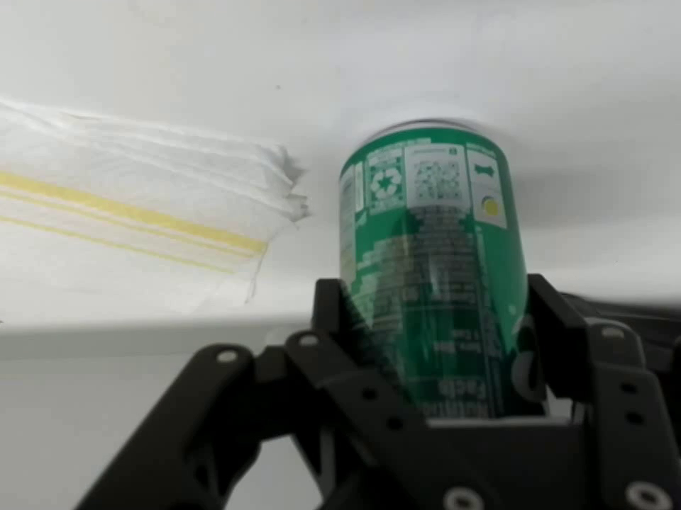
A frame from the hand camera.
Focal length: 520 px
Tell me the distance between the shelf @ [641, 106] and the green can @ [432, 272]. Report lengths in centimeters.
8.1 cm
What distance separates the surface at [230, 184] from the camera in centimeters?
19.0 cm
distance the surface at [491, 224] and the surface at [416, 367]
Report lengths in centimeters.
4.7 cm
